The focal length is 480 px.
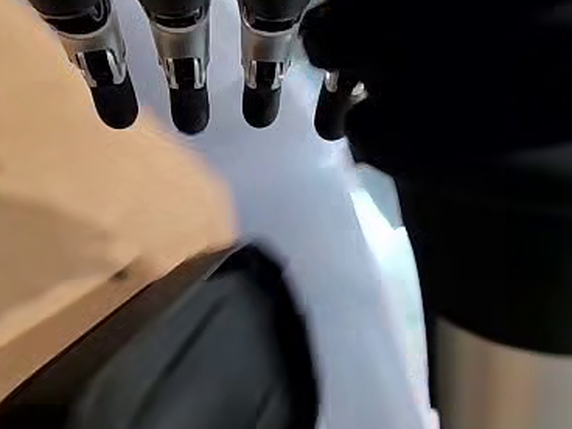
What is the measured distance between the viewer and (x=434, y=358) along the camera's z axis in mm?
75

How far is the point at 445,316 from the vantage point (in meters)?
0.069

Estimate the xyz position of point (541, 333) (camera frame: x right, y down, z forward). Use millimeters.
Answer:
(30, 14, 62)

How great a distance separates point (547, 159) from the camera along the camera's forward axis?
0.052 meters

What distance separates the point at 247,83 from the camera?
0.170 meters

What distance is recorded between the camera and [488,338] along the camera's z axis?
65 mm

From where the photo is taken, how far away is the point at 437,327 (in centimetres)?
7.1

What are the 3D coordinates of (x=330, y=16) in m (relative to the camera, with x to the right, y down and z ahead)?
(0.005, -0.023, 0.060)

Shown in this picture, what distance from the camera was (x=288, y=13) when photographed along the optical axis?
13.0cm

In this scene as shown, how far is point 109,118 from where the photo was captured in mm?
157

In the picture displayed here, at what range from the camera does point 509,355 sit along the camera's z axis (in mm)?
65
